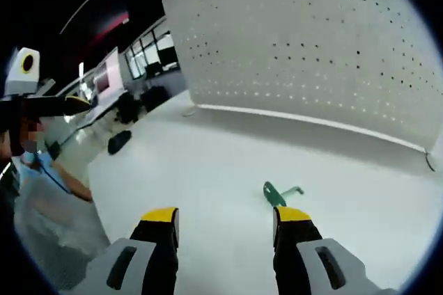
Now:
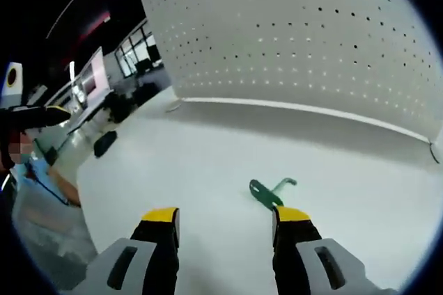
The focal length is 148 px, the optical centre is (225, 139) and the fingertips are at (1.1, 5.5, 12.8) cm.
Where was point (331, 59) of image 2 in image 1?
[336, 77]
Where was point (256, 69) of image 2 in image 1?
[268, 83]
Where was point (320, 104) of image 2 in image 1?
[323, 116]
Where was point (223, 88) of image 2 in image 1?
[238, 98]
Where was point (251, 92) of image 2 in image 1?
[263, 103]
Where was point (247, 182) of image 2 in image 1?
[261, 184]
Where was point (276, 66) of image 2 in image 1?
[287, 81]
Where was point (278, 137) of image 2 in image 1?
[288, 145]
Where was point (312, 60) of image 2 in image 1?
[318, 77]
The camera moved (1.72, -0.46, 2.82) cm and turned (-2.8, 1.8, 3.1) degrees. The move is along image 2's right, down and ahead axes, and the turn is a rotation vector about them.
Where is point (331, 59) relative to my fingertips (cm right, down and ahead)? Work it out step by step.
Same point in image 1: (336, 77)
Lens distortion: too large to triangulate
Depth by eye ~ 15.2 cm
Right of the camera ~ 15.7 cm
Down from the camera ~ -11.9 cm
Offset = (right, down, depth) - fingertips = (15.7, -11.9, 15.2) - (1.1, 5.5, 12.8) = (14.6, -17.4, 2.4) cm
Between the fingers? no
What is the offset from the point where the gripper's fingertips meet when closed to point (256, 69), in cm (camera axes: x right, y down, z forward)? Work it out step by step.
Same point in image 1: (268, 83)
Lens distortion: small
Corrected for the turn = (268, 83) rotated by (2.8, -1.8, -3.1) degrees = (261, 73)
Shift in x = 261 - 256 = 5 px, too small to triangulate
Depth by eye ~ 23.5 cm
Right of the camera ~ 5.4 cm
Down from the camera ~ -12.4 cm
Offset = (right, down, depth) - fingertips = (5.4, -12.4, 23.5) - (1.1, 5.5, 12.8) = (4.3, -17.9, 10.7) cm
Between the fingers? no
